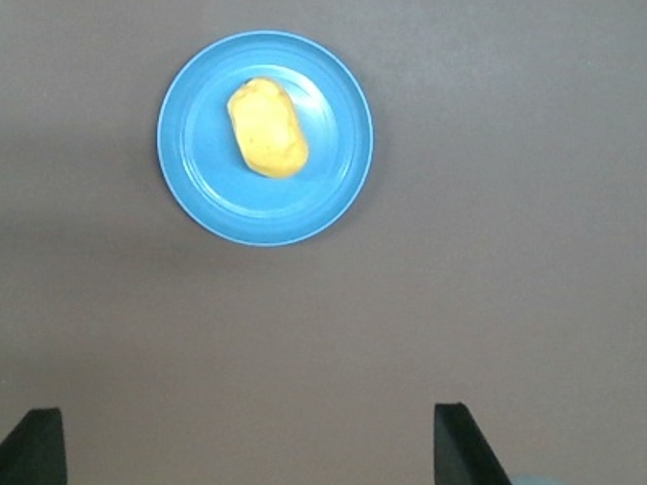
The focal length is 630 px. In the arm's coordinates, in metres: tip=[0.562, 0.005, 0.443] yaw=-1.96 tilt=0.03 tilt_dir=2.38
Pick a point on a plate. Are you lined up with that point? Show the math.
Plate: at (248, 208)
Where the gripper would land: (279, 185)
Offset right in the picture ≈ -0.030 m
Offset up in the picture ≈ -0.022 m
Picture right, in the arm's axes = (cos(yaw), sin(yaw)) = (cos(-1.96), sin(-1.96)) = (-0.379, -0.925)
Picture up, in the arm's axes = (-sin(yaw), cos(yaw)) = (0.925, -0.379)
Move = offset right * picture right + offset up * picture up = -0.030 * (-0.379, -0.925) + (-0.022) * (0.925, -0.379) = (-0.009, 0.036) m
New position = tip + move = (0.562, 0.005) + (-0.009, 0.036) = (0.553, 0.041) m
Distance to move = sqrt((-0.009)^2 + 0.036^2) = 0.037 m
Lined up (within 0.02 m)? 0.037 >= 0.02, so no
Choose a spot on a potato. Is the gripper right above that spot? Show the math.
Potato: at (271, 137)
Where the gripper would land: (279, 185)
Offset right in the picture ≈ -0.006 m
Offset up in the picture ≈ 0.048 m
Picture right, in the arm's axes = (cos(yaw), sin(yaw)) = (cos(-1.96), sin(-1.96)) = (-0.379, -0.925)
Picture up, in the arm's axes = (-sin(yaw), cos(yaw)) = (0.925, -0.379)
Move = offset right * picture right + offset up * picture up = -0.006 * (-0.379, -0.925) + 0.048 * (0.925, -0.379) = (0.047, -0.013) m
New position = tip + move = (0.562, 0.005) + (0.047, -0.013) = (0.609, -0.008) m
Distance to move = sqrt(0.047^2 + (-0.013)^2) = 0.049 m
Lined up (within 0.02 m)? 0.049 >= 0.02, so no
